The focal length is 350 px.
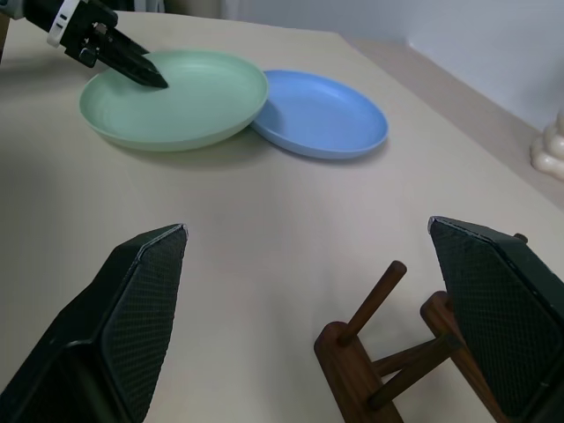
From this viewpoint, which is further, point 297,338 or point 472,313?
point 297,338

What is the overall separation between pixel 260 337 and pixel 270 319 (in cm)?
1.5

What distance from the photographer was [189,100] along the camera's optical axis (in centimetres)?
40.3

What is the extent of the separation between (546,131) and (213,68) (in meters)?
0.47

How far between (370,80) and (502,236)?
1.863 feet

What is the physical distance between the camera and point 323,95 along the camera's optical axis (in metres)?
0.48

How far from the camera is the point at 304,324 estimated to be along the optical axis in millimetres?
240

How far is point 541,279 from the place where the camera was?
6.4 cm

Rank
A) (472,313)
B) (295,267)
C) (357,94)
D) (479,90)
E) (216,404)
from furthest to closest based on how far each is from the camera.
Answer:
(479,90)
(357,94)
(295,267)
(216,404)
(472,313)

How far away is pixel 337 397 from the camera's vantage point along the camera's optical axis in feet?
0.66

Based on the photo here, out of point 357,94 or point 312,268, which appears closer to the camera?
point 312,268

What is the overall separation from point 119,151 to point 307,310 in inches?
8.88

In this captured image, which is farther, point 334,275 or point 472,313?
point 334,275

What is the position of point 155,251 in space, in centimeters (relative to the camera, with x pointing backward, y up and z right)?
(-7.9, -0.9, -2.8)

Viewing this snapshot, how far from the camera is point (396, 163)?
410 mm

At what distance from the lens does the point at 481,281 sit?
0.08 meters

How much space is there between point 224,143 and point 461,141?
348 mm

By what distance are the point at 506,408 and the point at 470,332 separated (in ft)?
0.06

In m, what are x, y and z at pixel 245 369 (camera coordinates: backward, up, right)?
(-0.210, -0.095, -0.020)

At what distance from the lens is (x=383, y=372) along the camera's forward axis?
0.710ft

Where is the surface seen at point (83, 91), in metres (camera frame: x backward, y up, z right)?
(-0.346, 0.121, -0.195)

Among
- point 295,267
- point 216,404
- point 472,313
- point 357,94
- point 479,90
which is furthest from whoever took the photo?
point 479,90

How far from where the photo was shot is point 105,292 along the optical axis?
6.4cm
